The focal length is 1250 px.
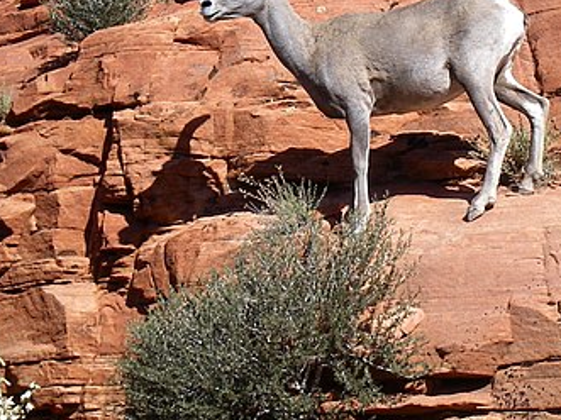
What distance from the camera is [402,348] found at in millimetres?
7746

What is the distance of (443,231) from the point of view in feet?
29.3

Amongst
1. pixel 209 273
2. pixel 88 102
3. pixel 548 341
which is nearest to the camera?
pixel 548 341

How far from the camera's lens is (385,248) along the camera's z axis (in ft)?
26.9

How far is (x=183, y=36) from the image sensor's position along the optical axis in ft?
38.4

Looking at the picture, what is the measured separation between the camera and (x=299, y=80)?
10.0 metres

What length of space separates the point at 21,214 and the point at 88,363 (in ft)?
5.31

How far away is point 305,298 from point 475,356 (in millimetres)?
1131

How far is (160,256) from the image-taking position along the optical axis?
9976 mm

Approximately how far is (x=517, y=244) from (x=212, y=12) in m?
3.22

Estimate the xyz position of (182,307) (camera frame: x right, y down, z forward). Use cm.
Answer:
(-65, 65, 851)

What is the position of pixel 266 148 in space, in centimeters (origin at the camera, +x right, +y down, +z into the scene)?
(-11, -52, 1050)

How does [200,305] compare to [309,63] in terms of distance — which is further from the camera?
[309,63]

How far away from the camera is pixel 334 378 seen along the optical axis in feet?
26.3

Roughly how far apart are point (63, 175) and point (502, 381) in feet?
16.3

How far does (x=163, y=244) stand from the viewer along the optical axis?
10054 mm

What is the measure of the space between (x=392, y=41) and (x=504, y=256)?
2.16 meters

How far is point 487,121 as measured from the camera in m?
9.23

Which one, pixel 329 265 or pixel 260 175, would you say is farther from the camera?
pixel 260 175

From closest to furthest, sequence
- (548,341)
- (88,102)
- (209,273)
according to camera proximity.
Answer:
(548,341) → (209,273) → (88,102)

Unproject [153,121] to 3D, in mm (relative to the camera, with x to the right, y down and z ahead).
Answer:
(-1080, -761, 10730)

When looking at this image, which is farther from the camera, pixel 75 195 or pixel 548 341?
pixel 75 195

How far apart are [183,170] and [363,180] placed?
6.04ft
